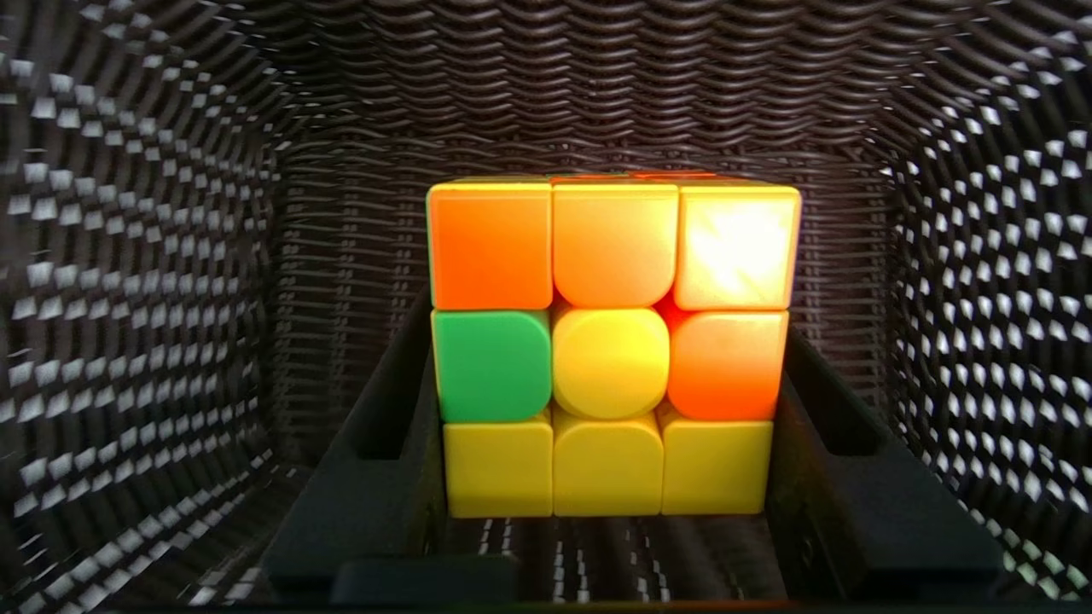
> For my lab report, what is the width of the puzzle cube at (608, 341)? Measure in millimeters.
The true width of the puzzle cube at (608, 341) is 20 millimeters.
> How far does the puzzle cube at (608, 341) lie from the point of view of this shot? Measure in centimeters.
The puzzle cube at (608, 341) sits 9.3 centimeters from the camera.
